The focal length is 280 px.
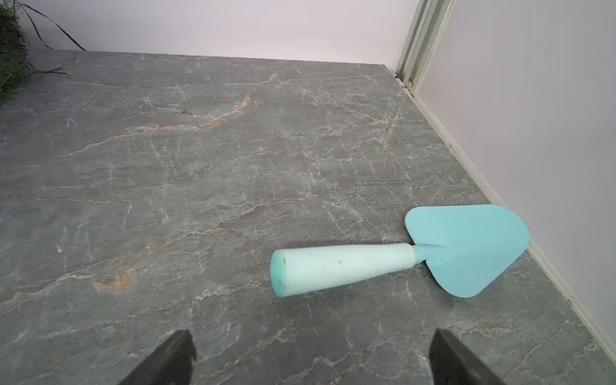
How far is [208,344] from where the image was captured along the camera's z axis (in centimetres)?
15.7

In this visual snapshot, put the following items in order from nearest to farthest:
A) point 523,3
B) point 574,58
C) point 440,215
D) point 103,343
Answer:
1. point 103,343
2. point 440,215
3. point 574,58
4. point 523,3

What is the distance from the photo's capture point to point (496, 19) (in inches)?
13.07

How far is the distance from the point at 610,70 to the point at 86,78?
0.51 meters

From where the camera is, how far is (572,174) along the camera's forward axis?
25.1cm

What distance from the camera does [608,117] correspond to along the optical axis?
227 mm

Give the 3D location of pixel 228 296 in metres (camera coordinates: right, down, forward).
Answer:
(-0.050, 0.061, 0.176)

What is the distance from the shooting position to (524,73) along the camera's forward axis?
0.977ft

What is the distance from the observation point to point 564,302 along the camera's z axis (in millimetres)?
204

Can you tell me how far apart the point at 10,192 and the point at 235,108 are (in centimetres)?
19.3

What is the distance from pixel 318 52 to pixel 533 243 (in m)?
0.35

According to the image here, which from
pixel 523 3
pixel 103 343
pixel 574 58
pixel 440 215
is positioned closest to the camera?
pixel 103 343

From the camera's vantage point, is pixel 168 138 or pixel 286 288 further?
pixel 168 138

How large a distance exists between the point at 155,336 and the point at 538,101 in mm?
382

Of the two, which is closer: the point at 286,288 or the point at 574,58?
the point at 286,288

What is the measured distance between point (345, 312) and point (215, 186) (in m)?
0.14

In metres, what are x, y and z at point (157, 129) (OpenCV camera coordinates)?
(-0.146, -0.057, 0.270)

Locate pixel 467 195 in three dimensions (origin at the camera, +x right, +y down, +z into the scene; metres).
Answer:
(0.154, 0.002, 0.268)

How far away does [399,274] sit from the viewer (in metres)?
0.20

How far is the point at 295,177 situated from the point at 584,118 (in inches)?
10.27

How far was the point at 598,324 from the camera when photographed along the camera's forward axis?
0.22 metres

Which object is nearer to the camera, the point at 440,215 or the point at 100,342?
the point at 100,342

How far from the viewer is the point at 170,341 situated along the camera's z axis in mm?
83
